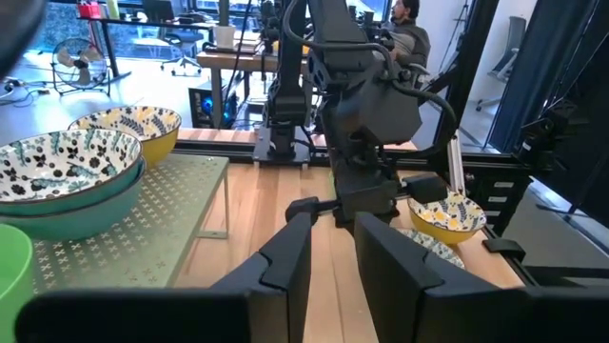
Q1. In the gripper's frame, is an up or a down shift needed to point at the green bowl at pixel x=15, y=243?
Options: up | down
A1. down

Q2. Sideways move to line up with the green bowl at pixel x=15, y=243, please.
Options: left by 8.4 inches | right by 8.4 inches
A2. left by 8.4 inches

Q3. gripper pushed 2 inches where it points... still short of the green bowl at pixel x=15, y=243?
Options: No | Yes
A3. Yes

